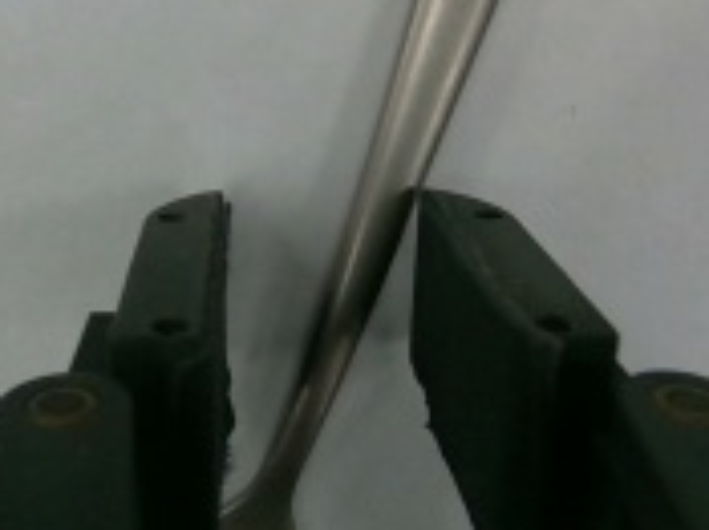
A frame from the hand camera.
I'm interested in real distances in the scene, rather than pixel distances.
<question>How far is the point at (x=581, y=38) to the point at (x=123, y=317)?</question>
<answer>7.1 cm.</answer>
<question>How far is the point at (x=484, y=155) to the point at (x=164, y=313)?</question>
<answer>5.5 cm.</answer>
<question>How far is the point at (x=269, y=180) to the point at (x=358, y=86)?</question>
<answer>1.6 cm.</answer>
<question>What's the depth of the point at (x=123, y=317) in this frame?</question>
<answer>7.4 cm.</answer>
